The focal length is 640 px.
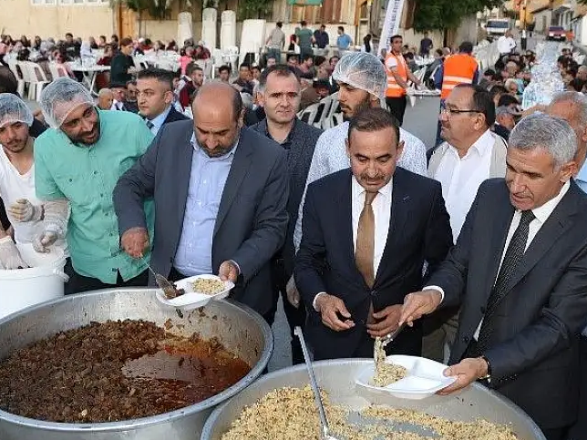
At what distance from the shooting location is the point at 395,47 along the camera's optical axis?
1039 centimetres

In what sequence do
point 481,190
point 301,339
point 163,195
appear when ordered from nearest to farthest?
point 301,339
point 481,190
point 163,195

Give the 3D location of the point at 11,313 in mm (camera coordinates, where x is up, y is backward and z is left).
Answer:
(-322, -2223, 967)

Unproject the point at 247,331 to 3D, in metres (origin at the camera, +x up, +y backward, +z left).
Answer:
(-0.38, -2.19, 0.16)

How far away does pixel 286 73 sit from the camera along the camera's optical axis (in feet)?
11.7

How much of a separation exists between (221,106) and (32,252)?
106 cm

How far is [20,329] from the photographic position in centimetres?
222

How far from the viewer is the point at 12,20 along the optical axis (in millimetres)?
27519

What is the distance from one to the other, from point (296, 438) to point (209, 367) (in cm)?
58

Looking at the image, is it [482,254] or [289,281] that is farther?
[289,281]

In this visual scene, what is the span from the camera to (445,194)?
3255 millimetres

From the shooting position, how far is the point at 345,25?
24.9m

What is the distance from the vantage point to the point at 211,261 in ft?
8.70

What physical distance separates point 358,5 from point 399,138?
76.5 feet

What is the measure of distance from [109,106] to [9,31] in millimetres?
24488

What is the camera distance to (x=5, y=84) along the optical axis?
13.2 feet

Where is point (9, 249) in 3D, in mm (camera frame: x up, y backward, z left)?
(-114, -2540, 1113)

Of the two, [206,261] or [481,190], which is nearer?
[481,190]

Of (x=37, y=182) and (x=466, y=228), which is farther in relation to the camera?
(x=37, y=182)

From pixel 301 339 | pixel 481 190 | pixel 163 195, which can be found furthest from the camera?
pixel 163 195

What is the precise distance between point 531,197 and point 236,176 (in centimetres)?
117

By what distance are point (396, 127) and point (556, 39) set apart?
39.1 m

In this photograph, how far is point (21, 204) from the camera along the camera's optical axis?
2.78 m
